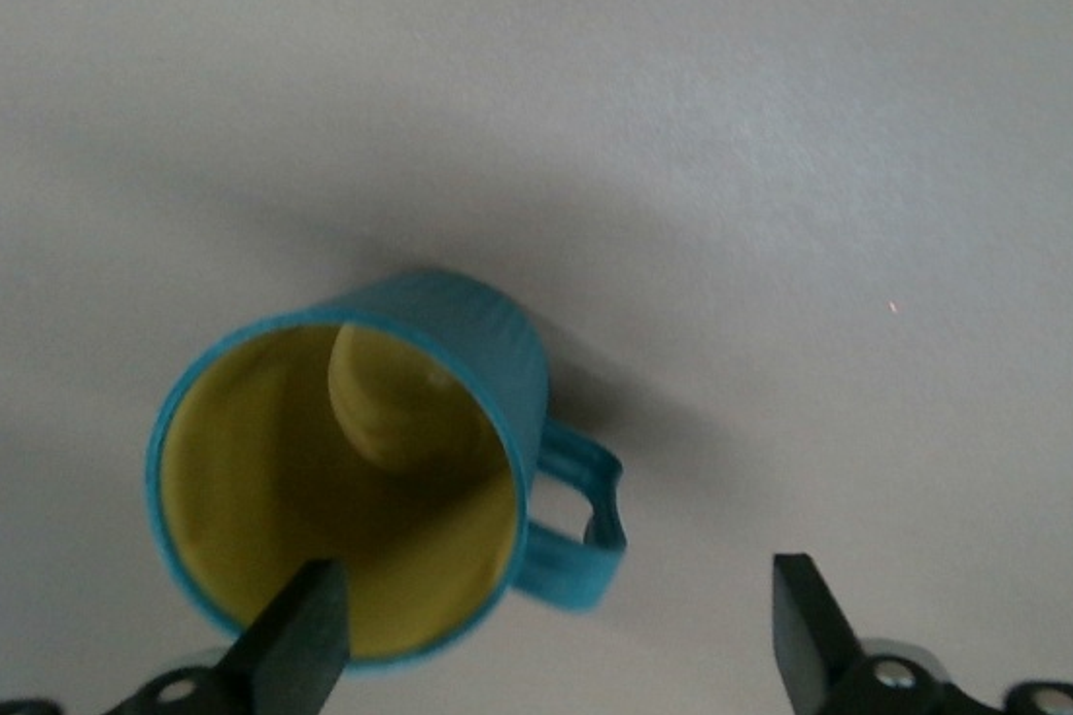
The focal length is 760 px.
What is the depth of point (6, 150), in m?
0.239
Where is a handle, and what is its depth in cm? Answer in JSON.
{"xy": [568, 572], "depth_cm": 19.8}
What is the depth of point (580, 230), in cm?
23.8
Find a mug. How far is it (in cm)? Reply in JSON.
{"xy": [368, 430], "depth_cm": 24.8}
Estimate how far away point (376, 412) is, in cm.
24.7
